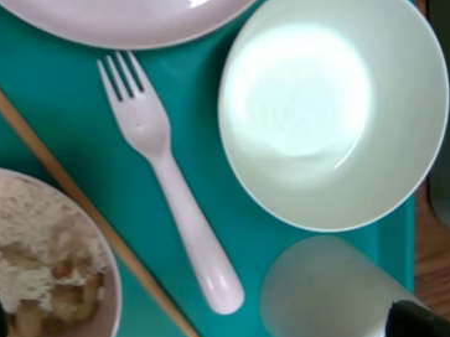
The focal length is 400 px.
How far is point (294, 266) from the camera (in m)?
0.235
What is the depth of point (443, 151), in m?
0.254
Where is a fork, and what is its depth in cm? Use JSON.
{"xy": [139, 110], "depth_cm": 21.7}
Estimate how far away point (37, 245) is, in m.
0.196
